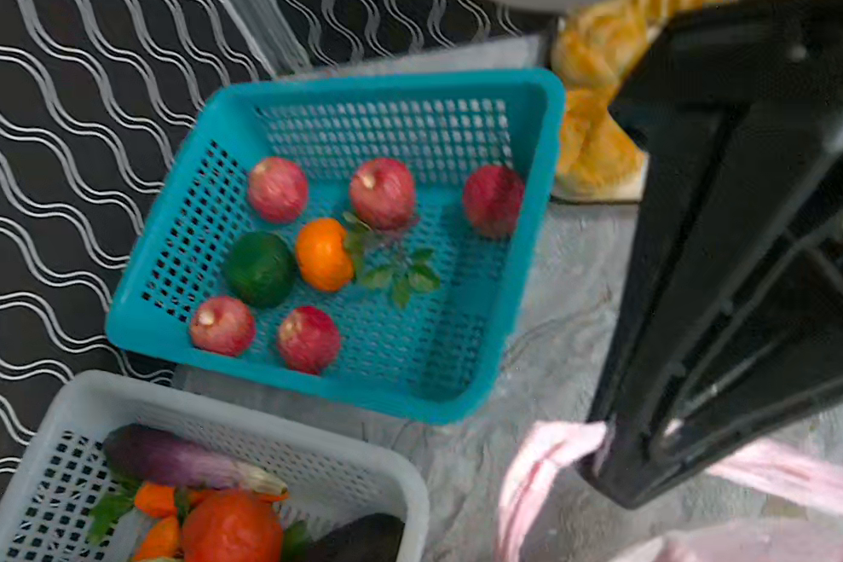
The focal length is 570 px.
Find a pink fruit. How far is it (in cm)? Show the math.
Location: (382, 183)
Edge pixels: (349, 194), (415, 194)
Size in pixels = 415 − 349 = 66 px
Real size ≈ 5.9 cm
Depth = focal length × real size / size in pixels = 570 × 5.9 / 66 = 51.0 cm
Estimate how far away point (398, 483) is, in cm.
34.7
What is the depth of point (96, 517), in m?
0.504
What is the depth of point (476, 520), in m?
0.424
